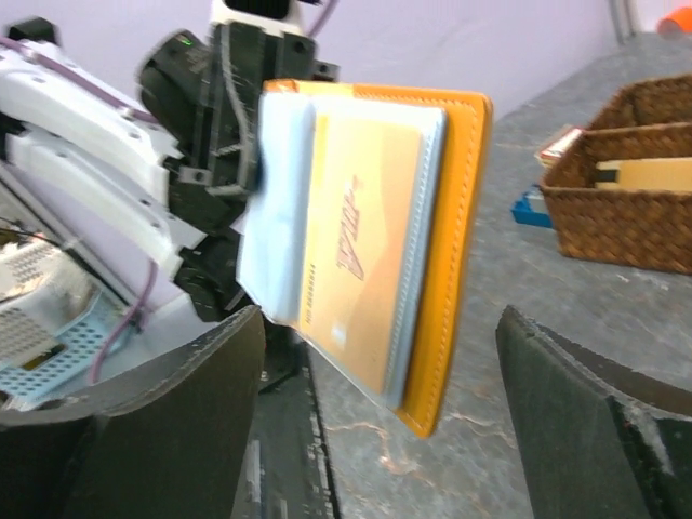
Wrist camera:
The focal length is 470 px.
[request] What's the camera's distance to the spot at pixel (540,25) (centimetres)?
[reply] Approximately 78.6 cm
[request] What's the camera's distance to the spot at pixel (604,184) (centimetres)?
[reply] Approximately 42.9 cm
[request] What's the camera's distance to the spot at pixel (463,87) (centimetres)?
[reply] Approximately 80.9 cm
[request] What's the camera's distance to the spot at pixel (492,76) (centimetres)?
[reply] Approximately 80.9 cm
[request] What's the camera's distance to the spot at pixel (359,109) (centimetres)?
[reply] Approximately 14.5 cm
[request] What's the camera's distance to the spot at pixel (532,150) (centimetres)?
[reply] Approximately 62.1 cm
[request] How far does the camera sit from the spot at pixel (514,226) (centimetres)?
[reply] Approximately 50.6 cm
